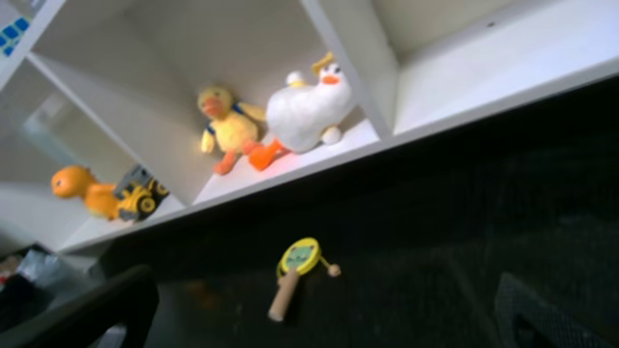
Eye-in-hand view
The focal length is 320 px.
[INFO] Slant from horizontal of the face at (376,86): 88°
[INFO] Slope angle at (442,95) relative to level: 2°
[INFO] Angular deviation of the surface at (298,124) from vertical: 9°
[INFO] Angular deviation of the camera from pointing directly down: 62°
